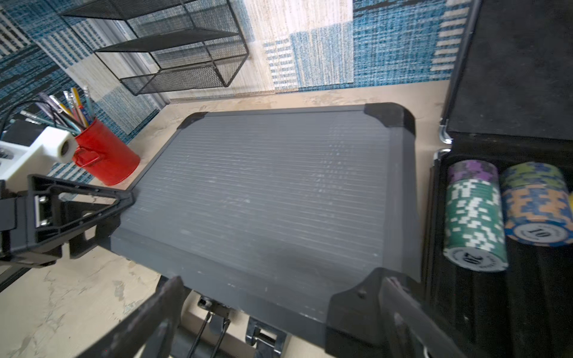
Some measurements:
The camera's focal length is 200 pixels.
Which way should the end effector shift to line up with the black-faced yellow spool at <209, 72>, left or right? not found
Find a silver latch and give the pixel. <263, 337>
